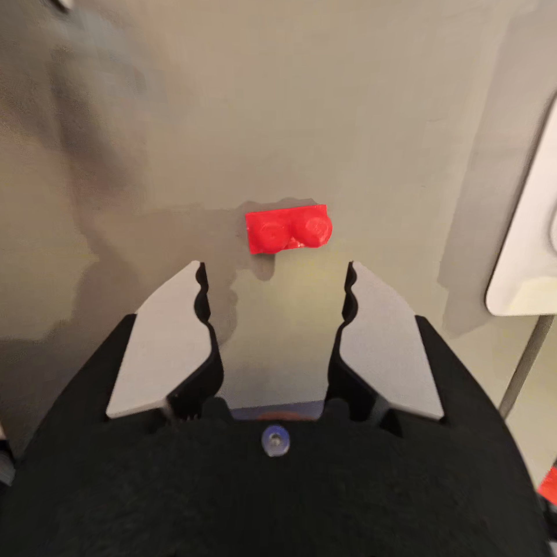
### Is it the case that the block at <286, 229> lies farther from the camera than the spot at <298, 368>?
no

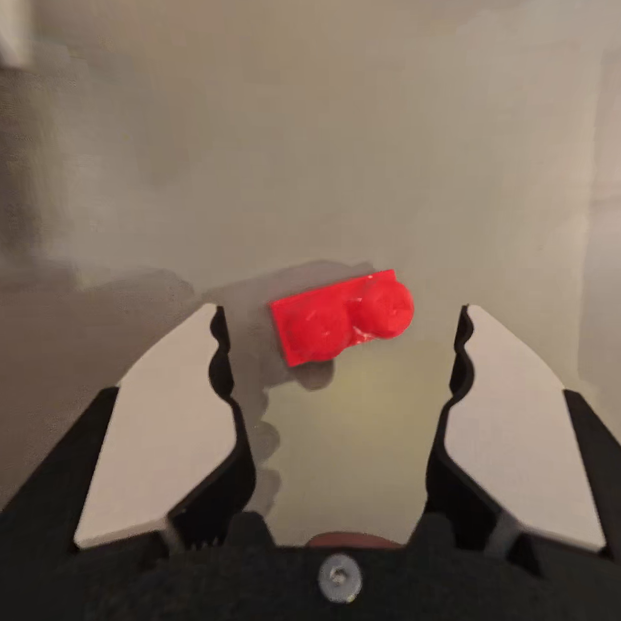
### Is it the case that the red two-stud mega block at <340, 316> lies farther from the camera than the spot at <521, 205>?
no

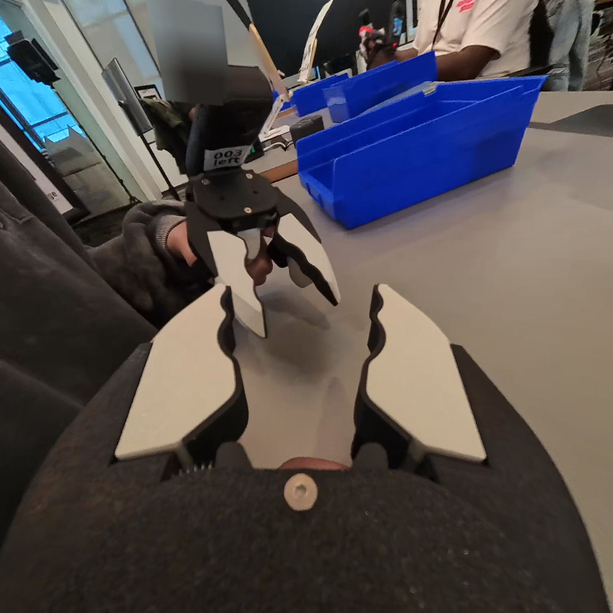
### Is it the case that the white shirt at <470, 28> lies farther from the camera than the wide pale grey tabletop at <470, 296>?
yes

